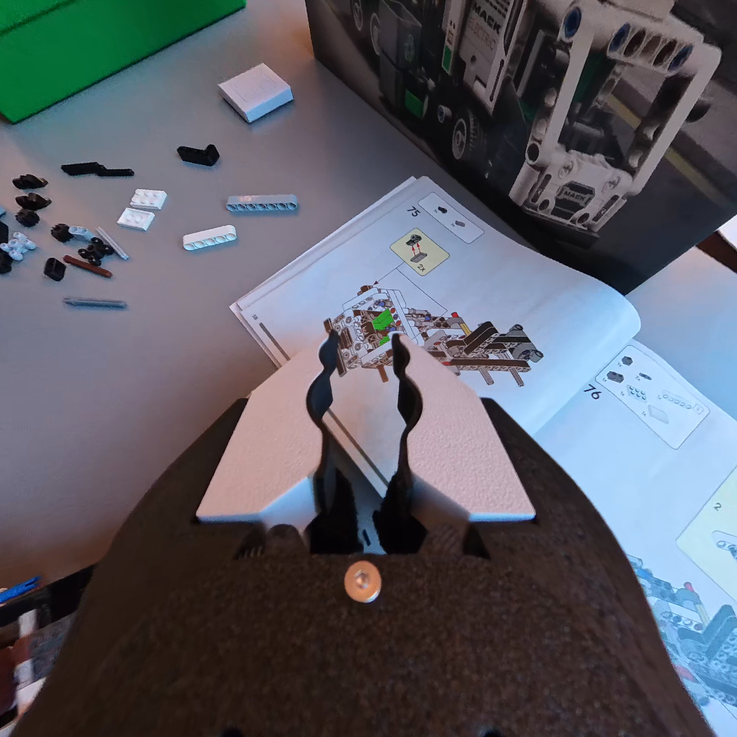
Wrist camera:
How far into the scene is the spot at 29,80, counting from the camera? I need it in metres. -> Depth: 0.275 metres.
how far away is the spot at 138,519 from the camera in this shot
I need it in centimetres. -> It's about 6.2 centimetres away.
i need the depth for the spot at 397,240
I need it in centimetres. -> The camera is 22.6 centimetres from the spot at 397,240.
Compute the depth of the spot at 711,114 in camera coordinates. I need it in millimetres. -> I'd estimate 118 millimetres.
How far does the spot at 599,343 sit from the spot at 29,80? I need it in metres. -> It's about 0.505 metres.
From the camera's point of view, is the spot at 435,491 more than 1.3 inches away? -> Yes.
